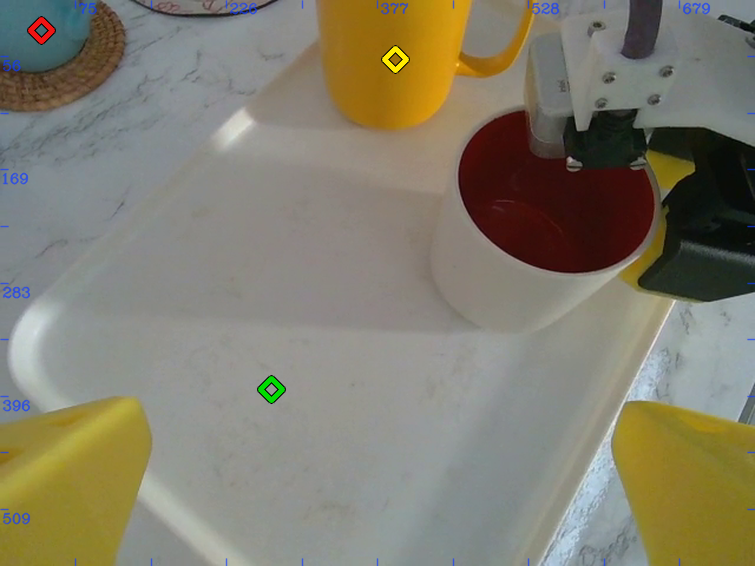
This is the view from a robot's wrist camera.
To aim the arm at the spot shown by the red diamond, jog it 20.7 centimeters left and 6.8 centimeters up.
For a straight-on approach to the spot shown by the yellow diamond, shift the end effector 0.6 centimeters right and 5.6 centimeters up.
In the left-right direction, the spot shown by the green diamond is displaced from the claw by 5.5 centimeters left.
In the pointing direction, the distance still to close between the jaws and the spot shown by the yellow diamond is 18.9 centimeters.
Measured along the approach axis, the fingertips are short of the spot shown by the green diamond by 10.6 centimeters.
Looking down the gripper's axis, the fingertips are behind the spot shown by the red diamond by 24.3 centimeters.
